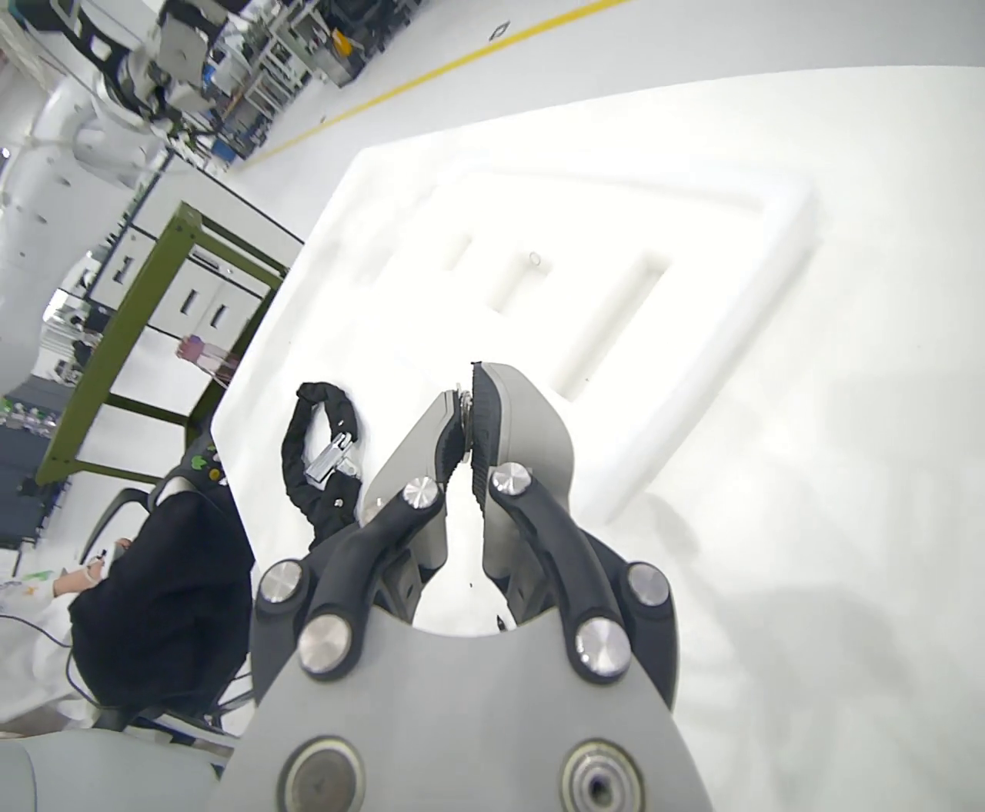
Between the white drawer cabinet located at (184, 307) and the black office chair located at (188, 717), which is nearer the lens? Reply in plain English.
Between the black office chair located at (188, 717) and the white drawer cabinet located at (184, 307), the lens is nearest to the black office chair.
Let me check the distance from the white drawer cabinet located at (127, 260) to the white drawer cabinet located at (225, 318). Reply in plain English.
The estimated distance from the white drawer cabinet located at (225, 318) to the white drawer cabinet located at (127, 260) is 44.3 centimeters.
